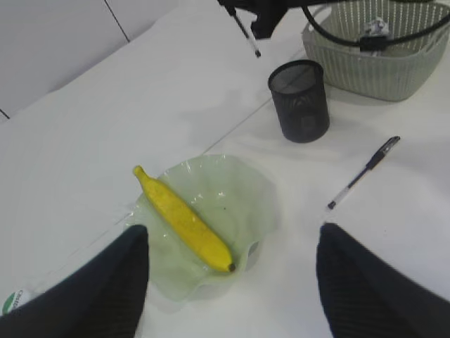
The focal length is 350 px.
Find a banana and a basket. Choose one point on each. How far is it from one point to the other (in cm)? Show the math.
Banana: pixel (199, 237), depth ≈ 47.5 cm
Basket: pixel (389, 77), depth ≈ 53.0 cm
Offset across the image ≈ 36.8 cm
Depth offset = 53.0 - 47.5 = 5.5 cm
Total distance = sqrt(offset across the image^2 + depth offset^2) = sqrt(36.8^2 + 5.5^2) = 37.2 cm
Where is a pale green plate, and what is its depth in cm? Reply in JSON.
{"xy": [227, 191], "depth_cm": 54.1}
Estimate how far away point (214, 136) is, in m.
0.658
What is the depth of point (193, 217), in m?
0.503
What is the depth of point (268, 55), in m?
0.772
